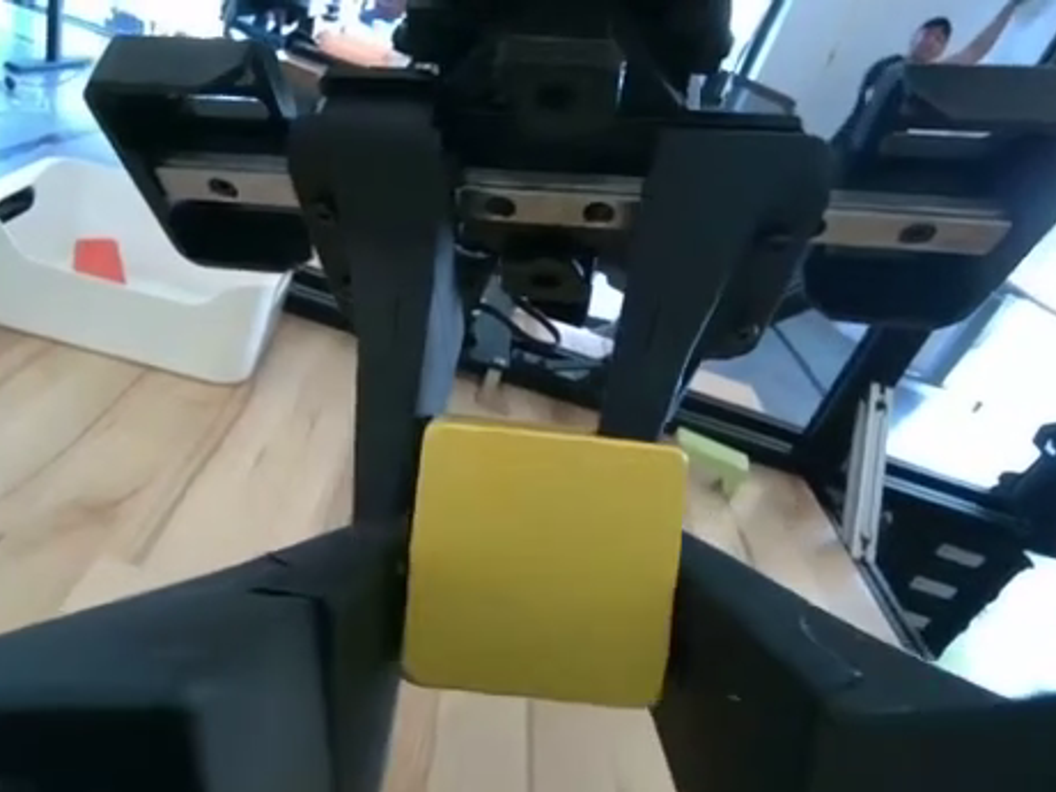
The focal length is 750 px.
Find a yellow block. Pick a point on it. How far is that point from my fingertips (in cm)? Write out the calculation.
Where the fingertips would meet: pixel (519, 551), depth ≈ 11.0 cm
Yellow block: pixel (547, 515), depth ≈ 8.7 cm
Ahead = object depth − fingertip depth = 8.7 − 11.0 = -2.3 cm
Right of the fingertips ≈ 0.1 cm
Down from the fingertips ≈ -0.8 cm
Distance = √(ahead² + right² + down²) = √((-2.3)² + 0.1² + (-0.8)²) = 2.4 cm
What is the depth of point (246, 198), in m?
0.16
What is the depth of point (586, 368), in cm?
66.7
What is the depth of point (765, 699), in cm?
6.6
